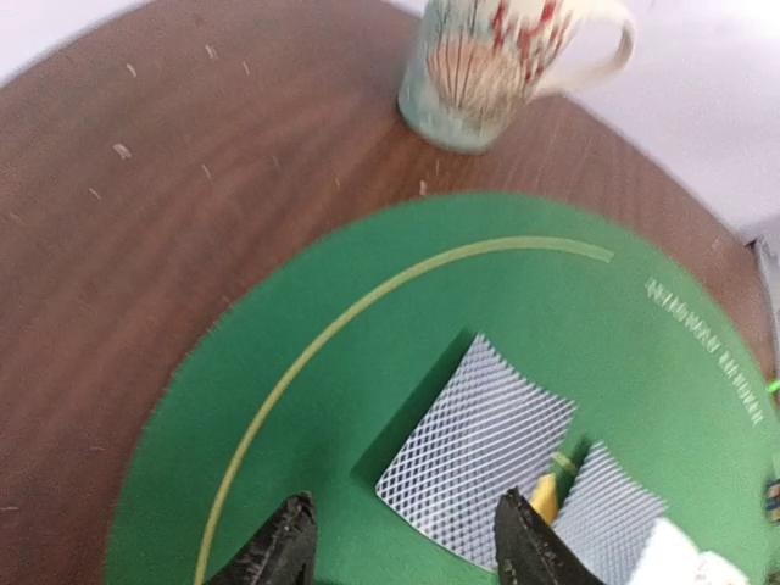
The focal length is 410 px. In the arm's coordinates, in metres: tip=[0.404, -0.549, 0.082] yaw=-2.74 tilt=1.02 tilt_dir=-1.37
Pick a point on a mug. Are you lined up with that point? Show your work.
Mug: at (483, 55)
Where the gripper would land if it went straight down: (362, 519)
Gap right in the image: about 0.035 m
Gap up in the image: about 0.205 m
Image right, in the arm's axes = (cos(yaw), sin(yaw)) = (cos(-2.74), sin(-2.74)) = (-0.920, -0.391)
Image up, in the arm's axes = (-sin(yaw), cos(yaw)) = (0.391, -0.920)
Move = gap right * image right + gap up * image up = 0.035 * (-0.920, -0.391) + 0.205 * (0.391, -0.920) = (0.048, -0.202) m
New position = tip + move = (0.404, -0.549) + (0.048, -0.202) = (0.452, -0.751) m
Distance to move = sqrt(0.048^2 + (-0.202)^2) = 0.208 m
Lined up (within 0.02 m)? 0.208 >= 0.02, so no
